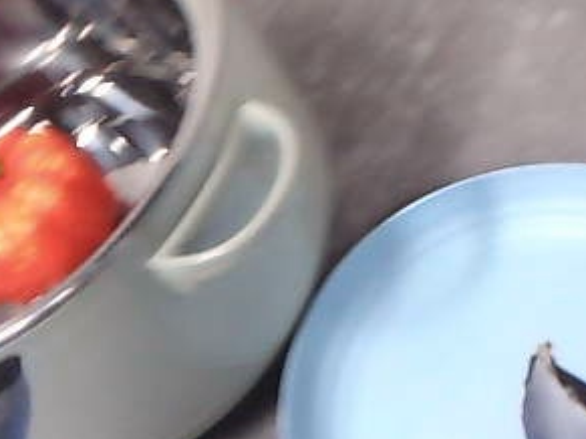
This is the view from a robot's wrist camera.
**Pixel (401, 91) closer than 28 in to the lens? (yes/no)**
Yes.

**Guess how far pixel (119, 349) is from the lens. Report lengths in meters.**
0.322

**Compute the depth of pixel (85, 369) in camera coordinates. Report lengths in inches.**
12.6

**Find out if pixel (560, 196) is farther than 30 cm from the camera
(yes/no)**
Yes.

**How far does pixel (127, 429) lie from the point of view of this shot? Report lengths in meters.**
0.352

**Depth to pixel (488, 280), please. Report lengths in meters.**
0.389

